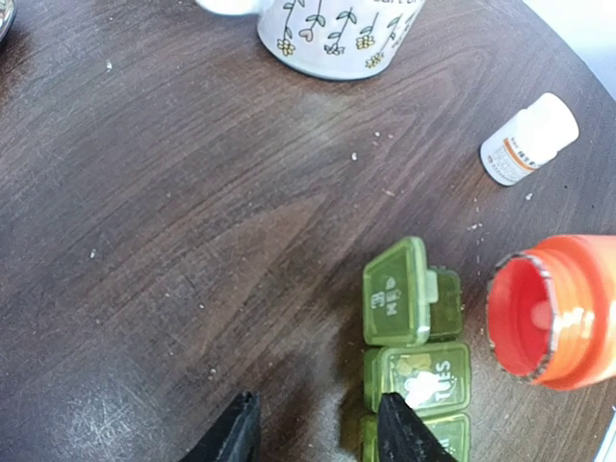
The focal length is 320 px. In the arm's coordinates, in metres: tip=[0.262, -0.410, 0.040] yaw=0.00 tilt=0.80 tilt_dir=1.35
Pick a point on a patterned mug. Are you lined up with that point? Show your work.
Patterned mug: pixel (341, 38)
Where the gripper would land if lowered straight down: (304, 397)
Gap right in the picture ≈ 0.007 m
Gap up in the picture ≈ 0.155 m
Picture right, in the arm's axes = (cos(yaw), sin(yaw)) = (cos(0.00), sin(0.00)) = (1.000, 0.000)
Picture up, in the arm's axes = (-sin(yaw), cos(yaw)) = (0.000, 1.000)
Move = gap right × picture right + gap up × picture up = 0.007 × (1.000, 0.000) + 0.155 × (0.000, 1.000) = (0.007, 0.155) m
Target = tip + move = (0.262, -0.410) + (0.007, 0.155) = (0.269, -0.255) m
Distance to move = √(0.007² + 0.155²) = 0.155 m
Lined up (within 0.02 m)? 0.155 ≥ 0.02, so no
